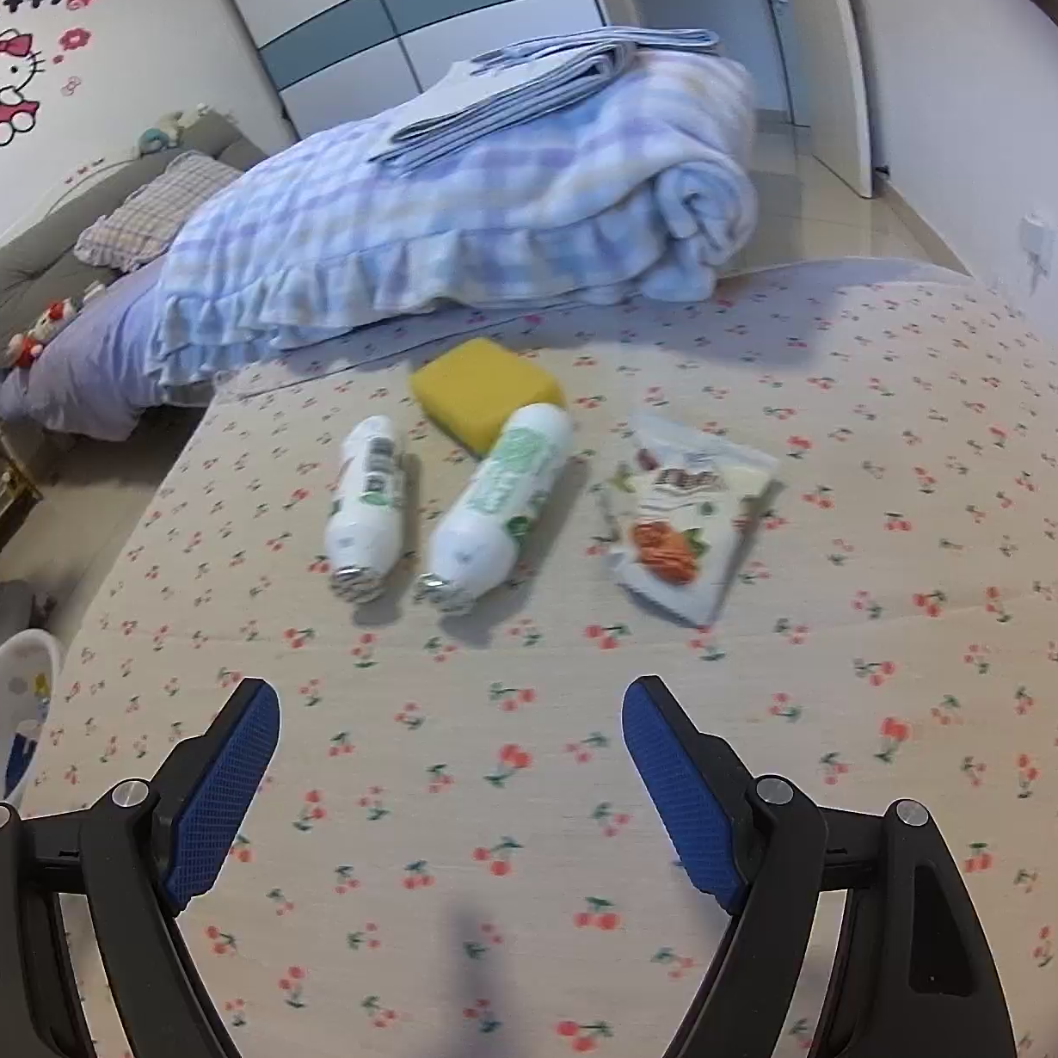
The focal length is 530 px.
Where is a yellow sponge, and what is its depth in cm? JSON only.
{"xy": [483, 388], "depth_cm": 29.4}
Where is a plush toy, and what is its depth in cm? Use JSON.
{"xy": [27, 350], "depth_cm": 102.5}
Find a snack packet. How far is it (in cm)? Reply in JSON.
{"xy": [681, 525], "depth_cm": 21.2}
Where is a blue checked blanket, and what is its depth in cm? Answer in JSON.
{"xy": [493, 190], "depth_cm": 30.1}
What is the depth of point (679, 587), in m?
0.197
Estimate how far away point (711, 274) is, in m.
0.281
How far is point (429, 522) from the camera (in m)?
0.284
